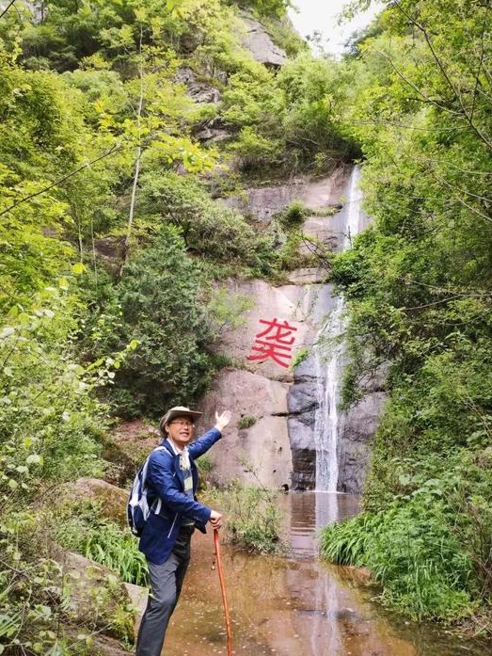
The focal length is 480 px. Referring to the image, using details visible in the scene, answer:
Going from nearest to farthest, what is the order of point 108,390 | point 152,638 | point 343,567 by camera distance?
point 152,638
point 343,567
point 108,390

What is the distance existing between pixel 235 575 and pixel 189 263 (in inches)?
411

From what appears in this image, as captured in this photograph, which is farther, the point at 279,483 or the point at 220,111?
the point at 220,111

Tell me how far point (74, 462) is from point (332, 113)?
5364 millimetres

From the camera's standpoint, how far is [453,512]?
516 centimetres

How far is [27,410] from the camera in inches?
110

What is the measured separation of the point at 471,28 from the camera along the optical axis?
512 centimetres

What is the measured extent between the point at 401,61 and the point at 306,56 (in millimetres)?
15093

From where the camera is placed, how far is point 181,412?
3.53m

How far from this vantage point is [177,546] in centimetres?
336

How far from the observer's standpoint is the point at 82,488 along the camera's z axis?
6762 millimetres

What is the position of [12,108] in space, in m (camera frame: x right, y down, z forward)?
(-4.70, -4.42, 9.77)

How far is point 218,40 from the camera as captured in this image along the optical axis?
21517 mm

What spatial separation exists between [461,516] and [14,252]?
7.57 metres

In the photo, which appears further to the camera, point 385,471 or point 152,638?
point 385,471

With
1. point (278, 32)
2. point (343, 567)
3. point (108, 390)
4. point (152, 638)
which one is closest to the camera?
point (152, 638)

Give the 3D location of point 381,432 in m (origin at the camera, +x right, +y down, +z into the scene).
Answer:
(2.37, 1.82, 8.48)

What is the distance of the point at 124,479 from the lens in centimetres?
1061

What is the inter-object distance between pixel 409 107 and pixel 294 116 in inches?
468

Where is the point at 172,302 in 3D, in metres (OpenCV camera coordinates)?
(-2.21, -0.77, 14.62)

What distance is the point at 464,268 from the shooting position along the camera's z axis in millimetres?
7183

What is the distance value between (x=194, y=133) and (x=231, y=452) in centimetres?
1438
